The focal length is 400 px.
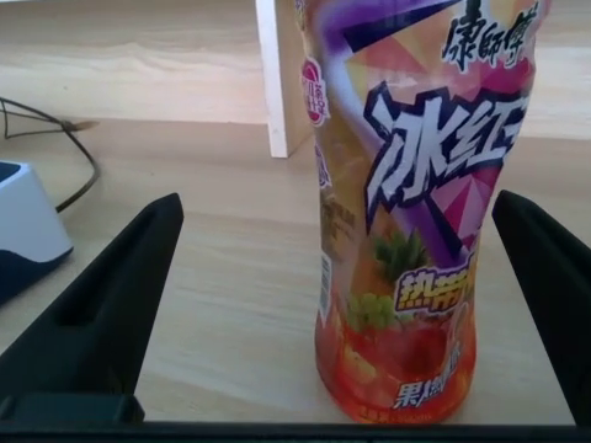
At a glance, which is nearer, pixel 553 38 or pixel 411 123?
pixel 411 123

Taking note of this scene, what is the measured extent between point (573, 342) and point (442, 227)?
3.9 cm

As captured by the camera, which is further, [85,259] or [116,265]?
[85,259]

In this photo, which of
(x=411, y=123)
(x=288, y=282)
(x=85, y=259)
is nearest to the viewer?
(x=411, y=123)

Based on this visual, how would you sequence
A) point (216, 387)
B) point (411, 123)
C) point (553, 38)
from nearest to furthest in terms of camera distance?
point (411, 123), point (216, 387), point (553, 38)

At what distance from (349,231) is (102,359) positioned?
0.071 m

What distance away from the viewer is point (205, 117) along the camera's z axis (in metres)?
0.537

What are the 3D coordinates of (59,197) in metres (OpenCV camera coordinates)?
(-0.219, -0.022, 0.384)

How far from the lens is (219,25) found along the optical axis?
0.468 meters

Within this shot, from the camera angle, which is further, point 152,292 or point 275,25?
point 275,25

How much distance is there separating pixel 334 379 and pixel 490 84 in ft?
0.397

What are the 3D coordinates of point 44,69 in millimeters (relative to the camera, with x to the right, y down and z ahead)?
(-365, -222, 602)

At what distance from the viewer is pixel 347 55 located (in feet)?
0.291

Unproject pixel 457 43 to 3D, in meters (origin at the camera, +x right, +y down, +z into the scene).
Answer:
(0.033, -0.036, 0.081)

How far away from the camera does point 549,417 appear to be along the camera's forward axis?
158 mm

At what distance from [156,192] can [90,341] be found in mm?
313

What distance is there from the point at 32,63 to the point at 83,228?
16.64 inches

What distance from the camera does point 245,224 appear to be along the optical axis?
0.306 metres

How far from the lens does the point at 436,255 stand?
0.370 feet

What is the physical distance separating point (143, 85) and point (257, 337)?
46.1 cm

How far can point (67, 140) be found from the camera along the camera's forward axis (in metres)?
0.526

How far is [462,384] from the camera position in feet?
0.508

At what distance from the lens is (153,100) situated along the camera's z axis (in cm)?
55.8
